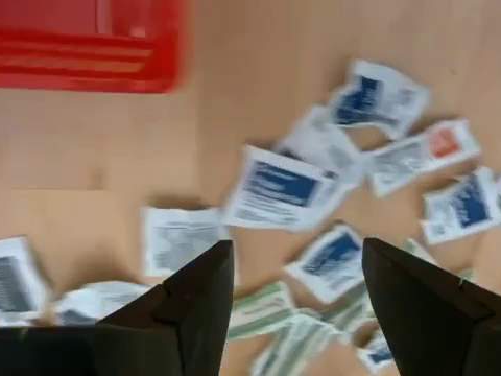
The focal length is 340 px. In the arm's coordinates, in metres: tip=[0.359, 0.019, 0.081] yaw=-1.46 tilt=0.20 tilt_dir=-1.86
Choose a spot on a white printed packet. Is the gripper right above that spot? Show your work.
White printed packet: pixel (381, 100)
Where the gripper would land: (256, 167)
Error right in the picture ≈ 0.066 m
Error up in the picture ≈ 0.033 m
Picture right, in the arm's axes = (cos(yaw), sin(yaw)) = (cos(-1.46), sin(-1.46)) = (0.111, -0.994)
Picture up, in the arm's axes = (-sin(yaw), cos(yaw)) = (0.994, 0.111)
Move = error right · picture right + error up · picture up = 0.066 · (0.111, -0.994) + 0.033 · (0.994, 0.111) = (0.040, -0.062) m
Target = tip + move = (0.359, 0.019) + (0.040, -0.062) = (0.399, -0.043) m
Length of the move = √(0.040² + (-0.062)²) = 0.074 m
Lined up (within 0.02 m)? 0.074 ≥ 0.02, so no
